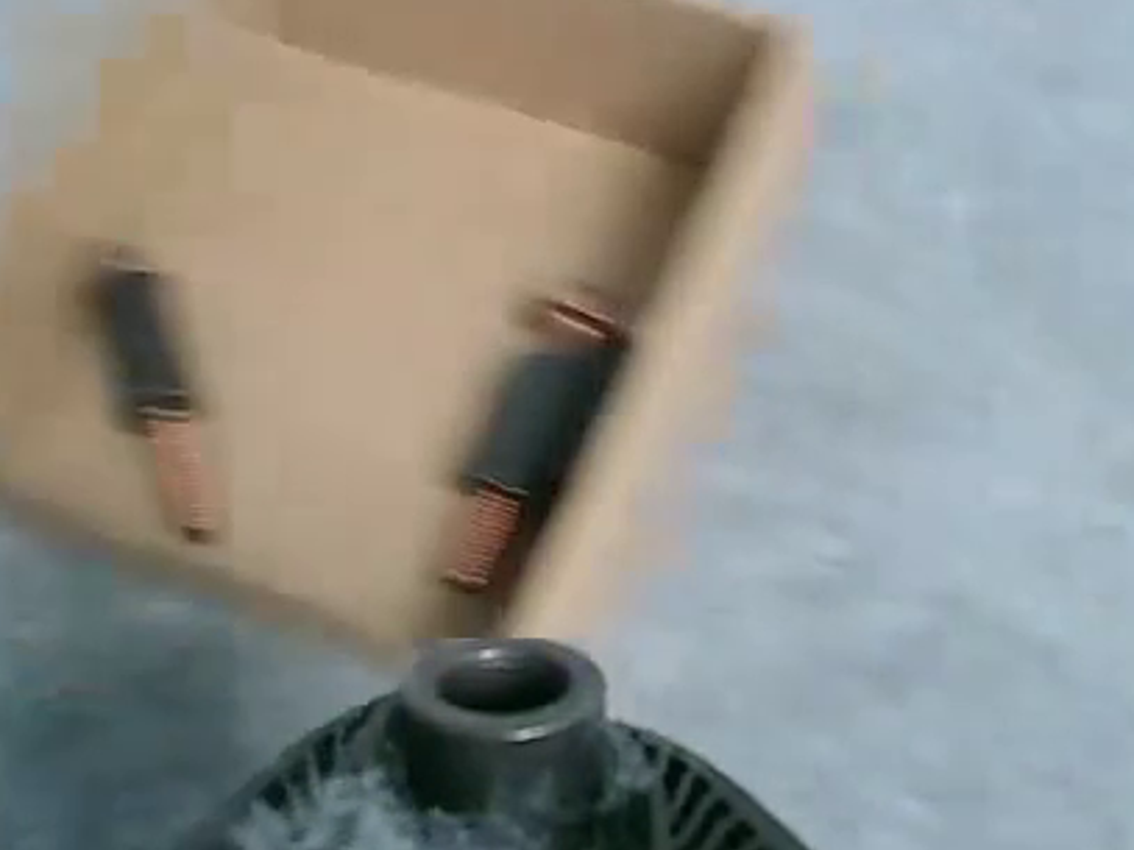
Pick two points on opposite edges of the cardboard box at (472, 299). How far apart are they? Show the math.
True span ~ 15.4 cm
Edges: (53, 139), (714, 391)
Apparent span = sqrt((714 - 53)**2 + (391 - 139)**2) = 707 px
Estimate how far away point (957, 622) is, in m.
0.259
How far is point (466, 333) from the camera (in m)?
0.297
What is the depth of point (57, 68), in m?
0.351
